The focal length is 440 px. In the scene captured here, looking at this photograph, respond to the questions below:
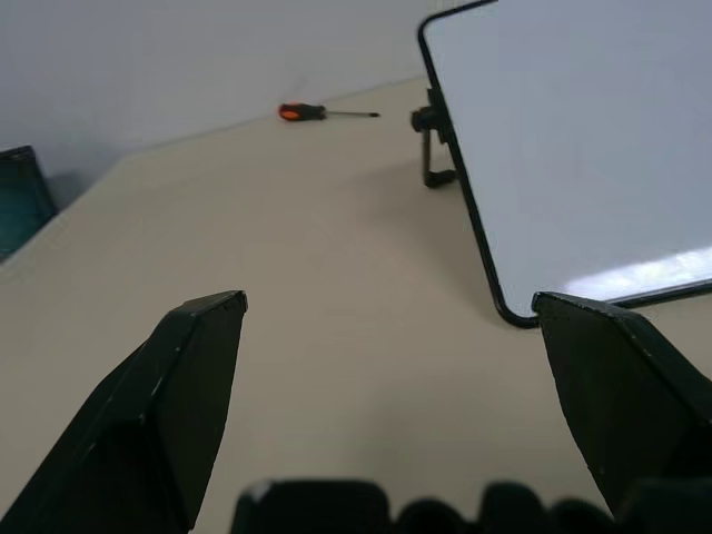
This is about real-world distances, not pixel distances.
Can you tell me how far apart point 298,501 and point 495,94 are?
251 millimetres

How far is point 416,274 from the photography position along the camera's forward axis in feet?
0.85

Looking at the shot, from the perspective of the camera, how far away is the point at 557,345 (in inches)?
3.67

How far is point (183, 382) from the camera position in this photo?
6.7 centimetres

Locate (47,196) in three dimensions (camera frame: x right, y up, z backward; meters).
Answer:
(-0.495, 0.120, -0.706)

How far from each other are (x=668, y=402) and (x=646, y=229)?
0.595 feet

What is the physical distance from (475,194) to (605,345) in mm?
168

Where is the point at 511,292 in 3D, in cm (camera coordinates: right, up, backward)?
(7.6, -1.1, -21.4)

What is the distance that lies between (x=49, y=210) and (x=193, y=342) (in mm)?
795

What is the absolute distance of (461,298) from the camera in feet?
0.78

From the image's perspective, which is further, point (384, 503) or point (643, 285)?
point (643, 285)

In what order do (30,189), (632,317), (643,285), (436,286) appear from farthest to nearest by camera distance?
(30,189) > (436,286) > (643,285) > (632,317)

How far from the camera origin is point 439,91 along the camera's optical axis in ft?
0.83

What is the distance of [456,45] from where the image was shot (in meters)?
0.26

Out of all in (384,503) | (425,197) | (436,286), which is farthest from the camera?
(425,197)

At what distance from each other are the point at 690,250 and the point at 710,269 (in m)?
0.01

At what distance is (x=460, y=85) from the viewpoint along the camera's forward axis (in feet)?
0.83

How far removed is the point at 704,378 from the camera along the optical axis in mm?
63

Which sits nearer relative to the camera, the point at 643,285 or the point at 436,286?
the point at 643,285

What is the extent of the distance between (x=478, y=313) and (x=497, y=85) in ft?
0.43

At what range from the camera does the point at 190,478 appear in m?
0.07

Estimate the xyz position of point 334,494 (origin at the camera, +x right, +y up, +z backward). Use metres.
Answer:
(-0.002, -0.025, -0.049)

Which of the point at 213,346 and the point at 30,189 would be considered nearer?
the point at 213,346
